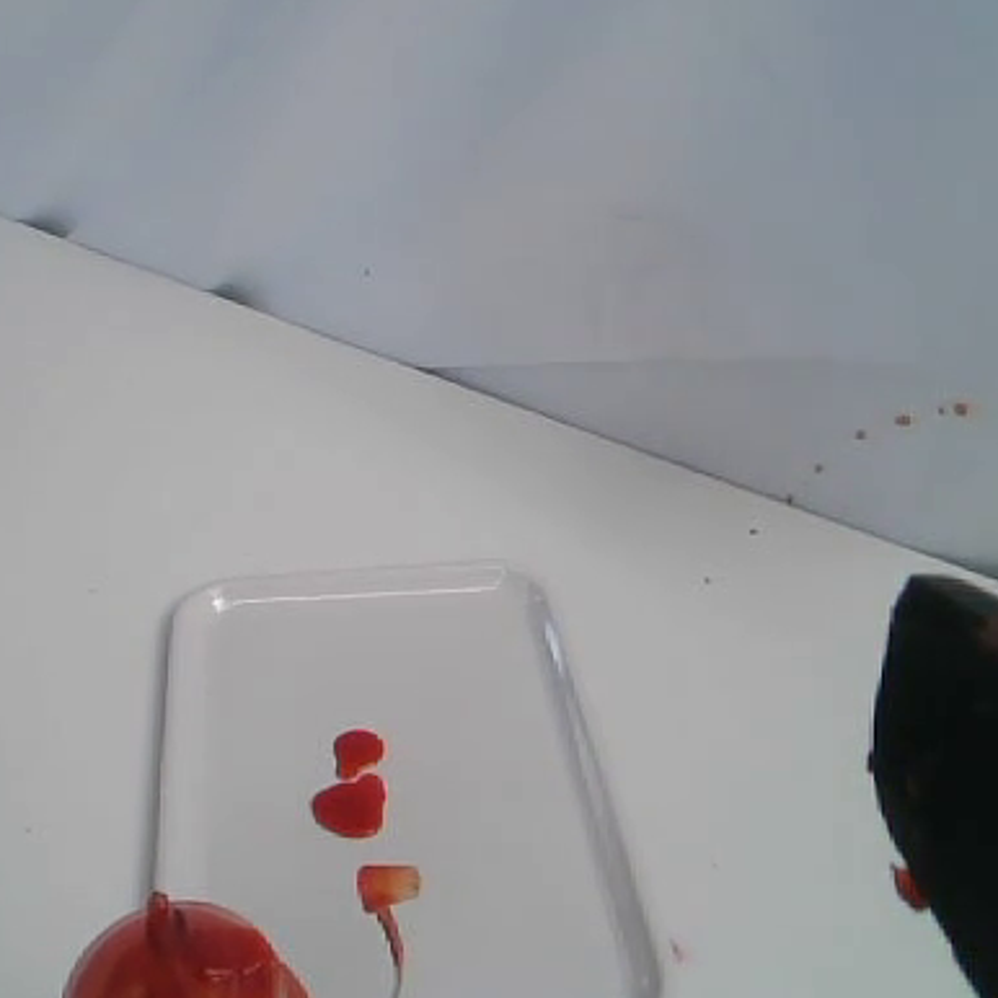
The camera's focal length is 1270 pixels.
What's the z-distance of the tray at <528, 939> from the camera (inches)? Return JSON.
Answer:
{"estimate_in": 19.8}
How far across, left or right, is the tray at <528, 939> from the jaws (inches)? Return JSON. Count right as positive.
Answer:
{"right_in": 3.1}
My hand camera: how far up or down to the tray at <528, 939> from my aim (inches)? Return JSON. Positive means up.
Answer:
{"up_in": -12.1}
